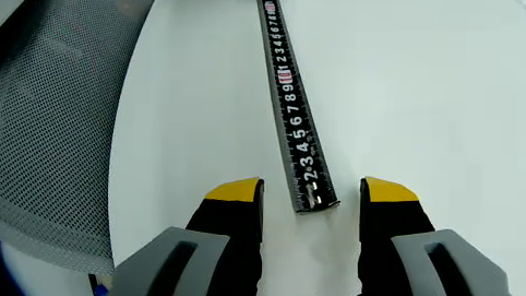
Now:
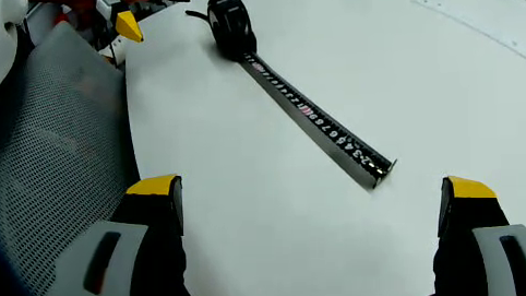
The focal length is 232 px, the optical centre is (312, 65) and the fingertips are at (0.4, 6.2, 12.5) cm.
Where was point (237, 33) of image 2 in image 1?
out of view
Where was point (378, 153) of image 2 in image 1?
[328, 175]
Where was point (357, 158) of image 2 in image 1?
[301, 169]
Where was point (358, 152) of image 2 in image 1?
[309, 160]
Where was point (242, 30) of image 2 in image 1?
out of view
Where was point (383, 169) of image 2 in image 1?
[323, 200]
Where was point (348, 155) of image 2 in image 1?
[292, 160]
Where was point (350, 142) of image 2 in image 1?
[308, 142]
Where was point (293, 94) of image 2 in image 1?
[284, 50]
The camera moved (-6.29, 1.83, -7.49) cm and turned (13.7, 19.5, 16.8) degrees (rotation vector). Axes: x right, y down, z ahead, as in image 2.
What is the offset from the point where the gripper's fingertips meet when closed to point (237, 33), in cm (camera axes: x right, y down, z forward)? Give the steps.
Match in image 1: out of view, so can't triangulate
Depth by eye ≈ 30.2 cm
Right of the camera ≈ -10.2 cm
Down from the camera ≈ -4.3 cm
From the fingertips = (right, down, depth) - fingertips = (-10.2, -4.3, 30.2) - (0.4, 6.2, 12.5) = (-10.6, -10.5, 17.7) cm
Would the fingertips close on that exact spot? no
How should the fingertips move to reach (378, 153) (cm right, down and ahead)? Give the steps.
Match in image 1: (328, 175)
Lens distortion: small
With the camera's turn undone = (328, 175) rotated by (-13.7, -19.5, -16.8) degrees = (291, 256)
Disparity in y = 256 - 153 = 103 px
Pixels from centre = 256 - 65 = 191 px
Depth = (focal length × move down - pixels from centre × move ahead) / disparity = (232 × 1.83 - 191 × (-7.49)) / 103 = (424.56 - (-1430.59)) / 103 = 1855.15 / 103 = 18.0 cm
Right of the camera ≈ 5.7 cm
Down from the camera ≈ 7.5 cm
From the fingertips = (right, down, depth) - fingertips = (5.7, 7.5, 18.0) - (0.4, 6.2, 12.5) = (5.3, 1.3, 5.5) cm
Would the fingertips close on that exact spot? no
